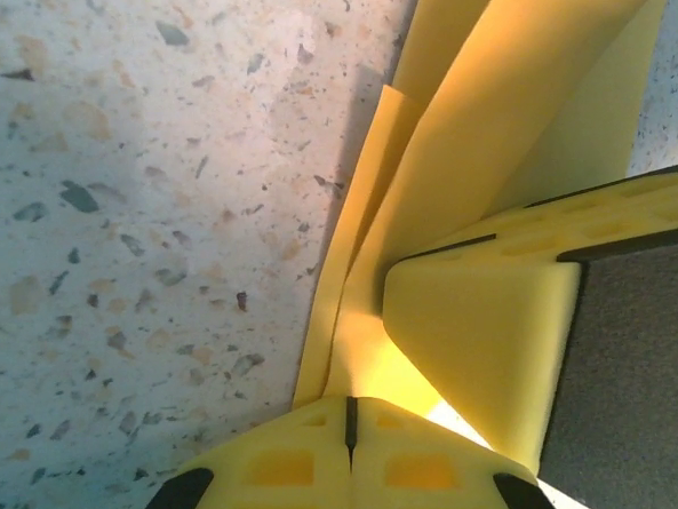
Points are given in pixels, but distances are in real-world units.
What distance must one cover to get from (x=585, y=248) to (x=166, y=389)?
68mm

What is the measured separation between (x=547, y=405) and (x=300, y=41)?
6.9 centimetres

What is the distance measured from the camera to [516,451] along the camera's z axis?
0.221 feet

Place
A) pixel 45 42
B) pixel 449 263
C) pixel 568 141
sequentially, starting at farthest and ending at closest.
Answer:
pixel 568 141 > pixel 449 263 > pixel 45 42

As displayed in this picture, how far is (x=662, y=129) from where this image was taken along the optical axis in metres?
0.152

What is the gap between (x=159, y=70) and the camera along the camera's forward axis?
0.209 feet

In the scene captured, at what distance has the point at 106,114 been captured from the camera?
0.061 meters

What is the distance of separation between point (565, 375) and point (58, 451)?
0.243 feet

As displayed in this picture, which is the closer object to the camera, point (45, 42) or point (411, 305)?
point (45, 42)

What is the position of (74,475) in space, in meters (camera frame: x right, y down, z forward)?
(-0.040, 0.034, 0.068)

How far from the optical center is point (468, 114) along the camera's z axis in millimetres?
87

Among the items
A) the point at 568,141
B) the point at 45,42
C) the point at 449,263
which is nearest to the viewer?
the point at 45,42

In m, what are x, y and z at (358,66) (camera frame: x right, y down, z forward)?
(0.004, -0.034, 0.081)

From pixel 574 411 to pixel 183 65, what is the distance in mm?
74

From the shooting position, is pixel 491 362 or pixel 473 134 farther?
pixel 473 134

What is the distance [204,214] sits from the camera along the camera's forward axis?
0.071 meters

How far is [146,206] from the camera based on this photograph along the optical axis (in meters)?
0.066

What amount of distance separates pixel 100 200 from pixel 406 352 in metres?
0.059

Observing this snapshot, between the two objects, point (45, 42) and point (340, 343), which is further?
point (340, 343)

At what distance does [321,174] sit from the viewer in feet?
0.267

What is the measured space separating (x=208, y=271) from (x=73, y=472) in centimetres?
3.6

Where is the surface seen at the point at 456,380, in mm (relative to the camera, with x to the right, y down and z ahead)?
(20, 22, 76)

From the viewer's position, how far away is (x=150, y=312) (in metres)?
0.069
